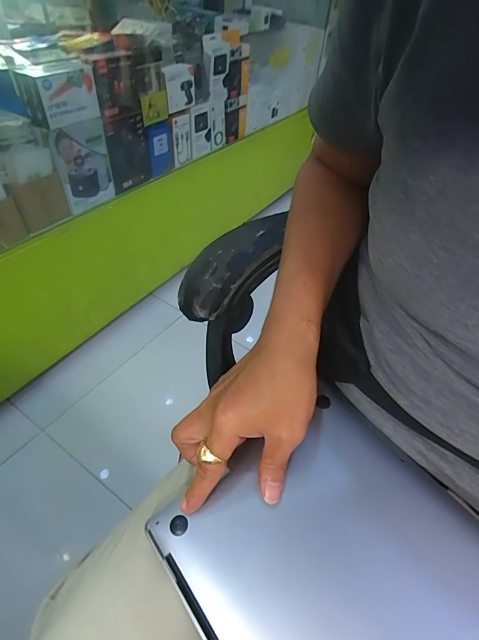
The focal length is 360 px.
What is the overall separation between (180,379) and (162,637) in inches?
37.50

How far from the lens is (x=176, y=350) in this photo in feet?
4.11

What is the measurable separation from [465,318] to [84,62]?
100.0cm

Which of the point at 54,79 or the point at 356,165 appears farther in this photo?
the point at 54,79

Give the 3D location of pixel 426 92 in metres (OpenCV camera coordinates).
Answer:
(0.104, -0.127, 0.199)

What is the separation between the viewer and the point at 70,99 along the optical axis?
77.9 cm

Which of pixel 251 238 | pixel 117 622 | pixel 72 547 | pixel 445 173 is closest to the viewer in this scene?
pixel 445 173

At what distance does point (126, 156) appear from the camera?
0.99 metres

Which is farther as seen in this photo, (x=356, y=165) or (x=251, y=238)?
(x=251, y=238)

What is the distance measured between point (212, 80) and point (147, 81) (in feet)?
0.99

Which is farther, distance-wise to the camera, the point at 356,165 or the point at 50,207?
the point at 50,207

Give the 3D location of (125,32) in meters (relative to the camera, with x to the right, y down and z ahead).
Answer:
(-0.345, -0.866, 1.078)

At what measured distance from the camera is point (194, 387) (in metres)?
1.20

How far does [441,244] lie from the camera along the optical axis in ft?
0.74

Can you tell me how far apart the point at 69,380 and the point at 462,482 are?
3.456 feet

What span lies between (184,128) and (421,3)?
43.00 inches

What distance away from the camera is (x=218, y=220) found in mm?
1542

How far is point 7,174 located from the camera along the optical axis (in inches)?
30.29

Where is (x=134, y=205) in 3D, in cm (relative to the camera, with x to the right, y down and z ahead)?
(-32.0, -35.0, 108.8)

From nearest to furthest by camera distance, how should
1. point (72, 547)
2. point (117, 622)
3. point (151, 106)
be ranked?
point (117, 622) < point (72, 547) < point (151, 106)

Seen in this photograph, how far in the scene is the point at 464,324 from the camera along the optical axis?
0.24 meters

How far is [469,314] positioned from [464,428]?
0.337 feet

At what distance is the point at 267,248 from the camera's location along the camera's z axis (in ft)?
1.47
